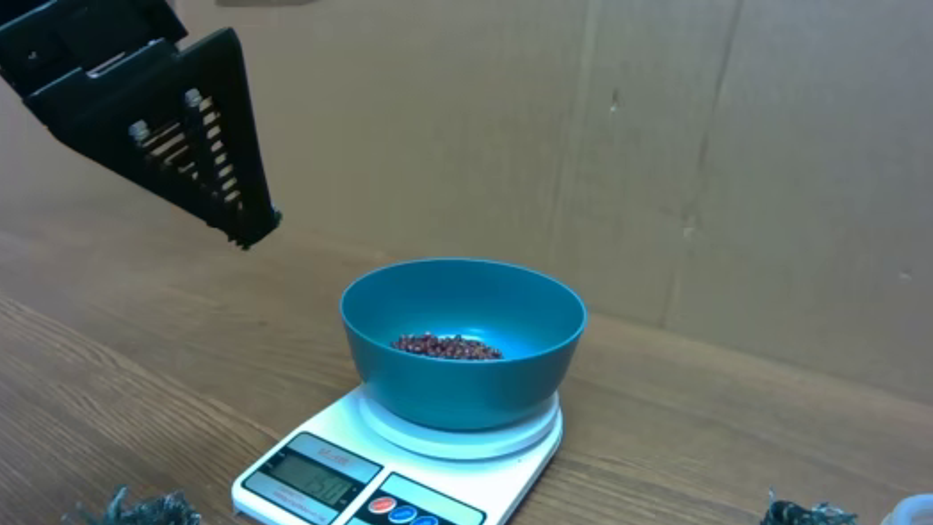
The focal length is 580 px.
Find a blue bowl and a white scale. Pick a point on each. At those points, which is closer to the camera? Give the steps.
Blue bowl: at (490, 301), depth: about 47.3 cm
White scale: at (387, 492), depth: about 34.2 cm
Comparison: 34.2 < 47.3
Answer: white scale
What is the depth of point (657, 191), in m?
0.594
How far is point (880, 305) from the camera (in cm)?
52.4
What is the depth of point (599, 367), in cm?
54.2
